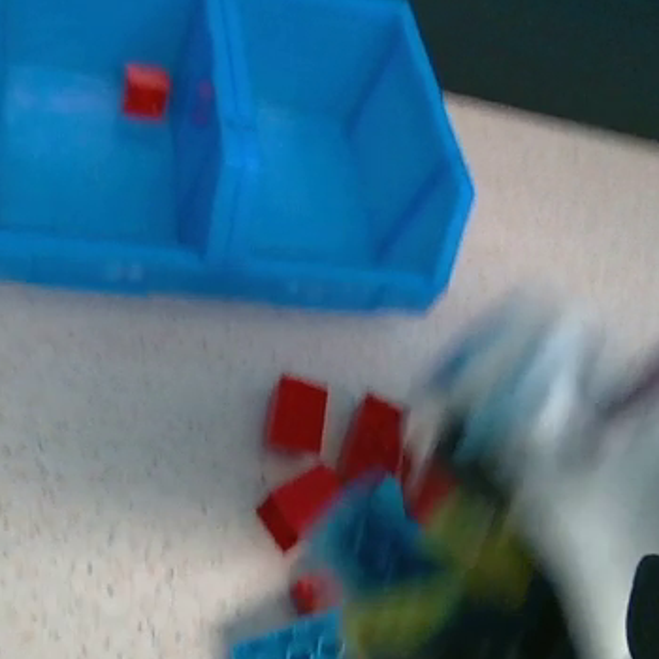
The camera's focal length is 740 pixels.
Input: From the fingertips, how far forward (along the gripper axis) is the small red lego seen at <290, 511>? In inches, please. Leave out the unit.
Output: 9.4
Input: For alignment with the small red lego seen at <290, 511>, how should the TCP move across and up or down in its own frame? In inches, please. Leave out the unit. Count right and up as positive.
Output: [0.3, -7.7]
